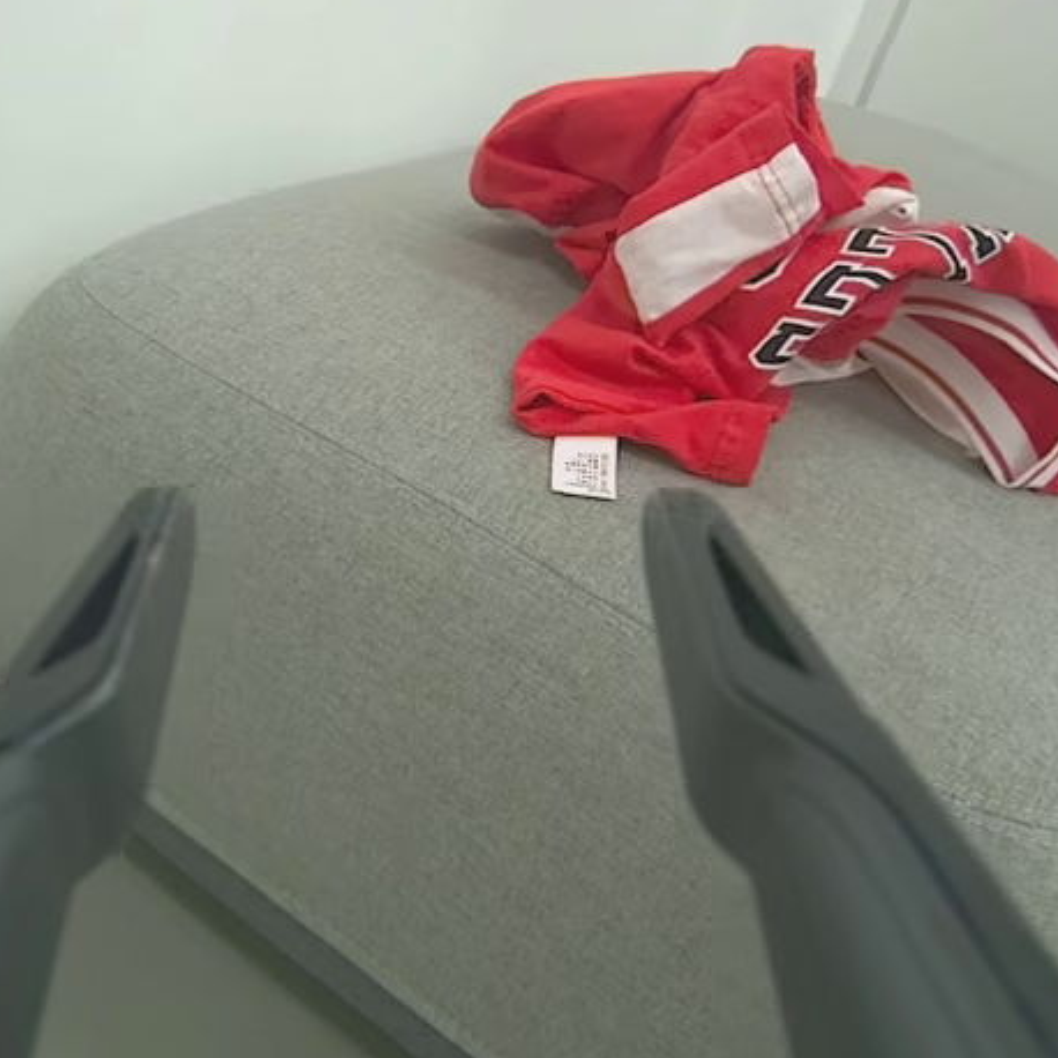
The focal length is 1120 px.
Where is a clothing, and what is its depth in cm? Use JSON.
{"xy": [758, 255], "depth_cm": 44.9}
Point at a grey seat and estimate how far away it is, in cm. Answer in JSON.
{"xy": [421, 786], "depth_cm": 43.4}
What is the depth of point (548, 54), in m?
0.951
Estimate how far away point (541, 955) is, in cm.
42.5
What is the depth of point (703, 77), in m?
0.494
